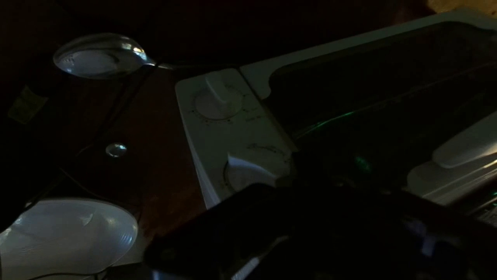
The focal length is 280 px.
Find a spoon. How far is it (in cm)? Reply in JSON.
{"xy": [101, 58], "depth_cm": 21.2}
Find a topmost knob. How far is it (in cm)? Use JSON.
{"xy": [221, 99], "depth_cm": 22.4}
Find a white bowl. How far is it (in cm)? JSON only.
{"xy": [70, 233], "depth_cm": 37.1}
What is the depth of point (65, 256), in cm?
38.8
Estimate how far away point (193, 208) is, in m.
0.469
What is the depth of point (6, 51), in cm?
20.5
